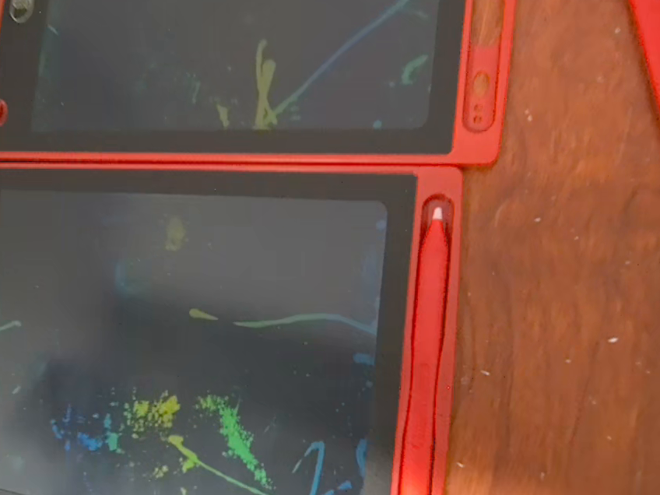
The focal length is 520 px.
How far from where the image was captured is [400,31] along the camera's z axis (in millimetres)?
206

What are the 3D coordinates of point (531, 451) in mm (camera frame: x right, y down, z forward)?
(61, 60, 168)

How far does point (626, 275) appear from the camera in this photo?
177 mm

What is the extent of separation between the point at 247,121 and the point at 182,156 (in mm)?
29

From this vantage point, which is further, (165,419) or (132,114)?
(132,114)

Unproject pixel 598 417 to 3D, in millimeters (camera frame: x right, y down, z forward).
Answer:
(80, 49, 168)

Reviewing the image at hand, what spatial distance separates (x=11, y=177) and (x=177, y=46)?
9.0 centimetres

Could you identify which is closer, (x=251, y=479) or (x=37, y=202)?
(x=251, y=479)

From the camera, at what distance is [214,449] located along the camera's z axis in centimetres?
17.9

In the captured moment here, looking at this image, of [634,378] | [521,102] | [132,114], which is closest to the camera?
[634,378]

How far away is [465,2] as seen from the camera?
0.205m

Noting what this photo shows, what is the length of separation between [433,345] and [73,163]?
0.163 meters

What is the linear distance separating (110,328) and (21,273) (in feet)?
0.164

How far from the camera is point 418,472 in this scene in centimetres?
16.8

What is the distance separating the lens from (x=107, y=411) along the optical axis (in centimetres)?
18.8

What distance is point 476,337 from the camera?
17.9cm

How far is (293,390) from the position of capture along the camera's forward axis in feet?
0.594

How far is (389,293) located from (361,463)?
0.055m

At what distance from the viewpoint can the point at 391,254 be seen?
18.8 cm

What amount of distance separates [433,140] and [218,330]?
0.324ft

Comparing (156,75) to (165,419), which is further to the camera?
(156,75)

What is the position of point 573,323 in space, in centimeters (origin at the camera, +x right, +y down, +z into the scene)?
(7.5, 2.3, 17.5)

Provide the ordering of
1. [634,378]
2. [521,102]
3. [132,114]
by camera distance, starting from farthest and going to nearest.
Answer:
[132,114]
[521,102]
[634,378]
